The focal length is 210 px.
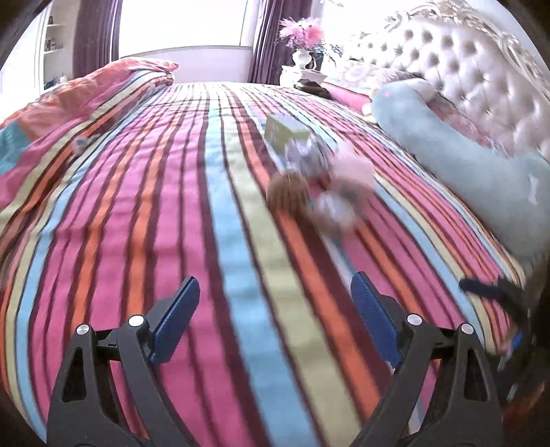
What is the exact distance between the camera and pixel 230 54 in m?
1.978

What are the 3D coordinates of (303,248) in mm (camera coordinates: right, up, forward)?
(32, -27, 229)

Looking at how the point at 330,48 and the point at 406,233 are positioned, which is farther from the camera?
the point at 330,48

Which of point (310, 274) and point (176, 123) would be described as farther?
point (176, 123)

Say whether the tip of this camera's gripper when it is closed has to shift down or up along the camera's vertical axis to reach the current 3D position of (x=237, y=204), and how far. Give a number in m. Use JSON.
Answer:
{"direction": "up", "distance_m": 0.060}

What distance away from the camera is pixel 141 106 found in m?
0.584

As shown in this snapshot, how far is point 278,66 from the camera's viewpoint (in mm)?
2103

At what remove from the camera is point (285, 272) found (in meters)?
0.204

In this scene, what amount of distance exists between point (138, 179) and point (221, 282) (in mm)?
224

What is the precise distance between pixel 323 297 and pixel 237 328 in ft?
0.277

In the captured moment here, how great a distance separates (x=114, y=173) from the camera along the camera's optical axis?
278 mm

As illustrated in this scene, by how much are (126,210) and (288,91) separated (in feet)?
3.794

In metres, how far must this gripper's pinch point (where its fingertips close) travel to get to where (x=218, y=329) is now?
0.072

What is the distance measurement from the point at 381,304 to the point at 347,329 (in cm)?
10.7

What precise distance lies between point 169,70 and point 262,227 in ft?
4.247

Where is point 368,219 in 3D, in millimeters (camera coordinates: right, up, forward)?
(136, 7, 283)

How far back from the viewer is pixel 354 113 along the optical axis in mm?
919

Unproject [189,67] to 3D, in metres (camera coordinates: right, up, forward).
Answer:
(-1.049, 1.943, 1.927)

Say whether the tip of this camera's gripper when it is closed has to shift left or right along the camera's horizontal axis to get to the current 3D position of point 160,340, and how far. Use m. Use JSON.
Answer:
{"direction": "left", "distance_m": 0.043}

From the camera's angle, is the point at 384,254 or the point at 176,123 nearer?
the point at 384,254

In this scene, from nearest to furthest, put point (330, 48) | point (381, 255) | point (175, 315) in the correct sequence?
1. point (175, 315)
2. point (381, 255)
3. point (330, 48)

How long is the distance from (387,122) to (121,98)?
986 mm

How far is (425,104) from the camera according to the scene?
60.6cm

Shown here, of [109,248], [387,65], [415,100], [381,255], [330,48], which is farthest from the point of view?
[330,48]

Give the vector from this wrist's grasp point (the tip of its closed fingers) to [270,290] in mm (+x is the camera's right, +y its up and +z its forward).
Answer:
(-4, -26, 56)

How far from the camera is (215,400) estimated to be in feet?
0.357

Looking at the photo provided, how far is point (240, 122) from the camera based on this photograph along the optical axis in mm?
489
